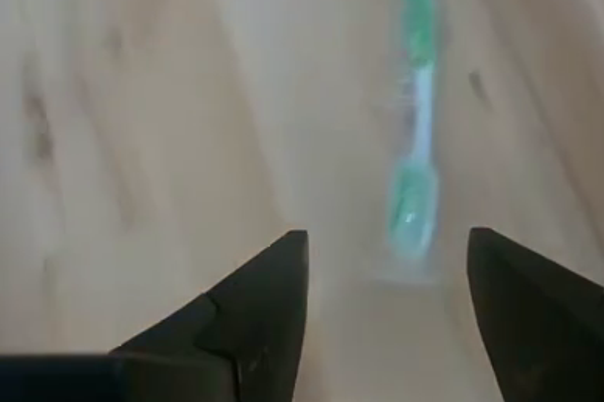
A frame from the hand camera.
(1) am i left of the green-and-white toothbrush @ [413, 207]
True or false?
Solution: true
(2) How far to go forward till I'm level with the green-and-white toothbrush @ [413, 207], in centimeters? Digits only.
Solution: 5.8
